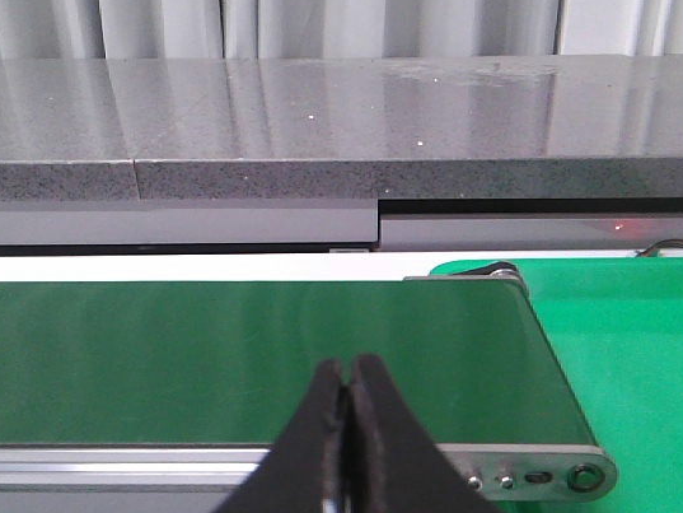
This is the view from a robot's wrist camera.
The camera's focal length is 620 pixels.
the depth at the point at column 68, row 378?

12.9 in.

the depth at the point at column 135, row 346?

13.9 in.

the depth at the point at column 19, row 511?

11.6 in.

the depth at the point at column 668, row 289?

19.9 in.

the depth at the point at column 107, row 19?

42.5 in.

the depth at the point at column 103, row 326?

14.7 in.

